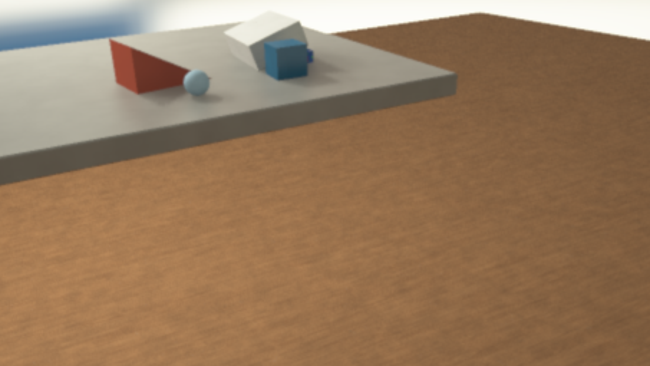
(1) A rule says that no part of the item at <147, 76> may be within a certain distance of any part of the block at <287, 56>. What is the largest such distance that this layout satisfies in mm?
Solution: 74 mm
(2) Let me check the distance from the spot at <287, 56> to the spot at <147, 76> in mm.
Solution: 183 mm
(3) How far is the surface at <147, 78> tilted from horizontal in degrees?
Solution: 90°
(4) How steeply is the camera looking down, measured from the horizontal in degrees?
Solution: 25°
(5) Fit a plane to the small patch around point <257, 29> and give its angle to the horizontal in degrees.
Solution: 18°
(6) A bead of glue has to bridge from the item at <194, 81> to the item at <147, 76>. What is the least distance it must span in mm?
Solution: 44 mm
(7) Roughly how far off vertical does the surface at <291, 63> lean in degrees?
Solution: 0°
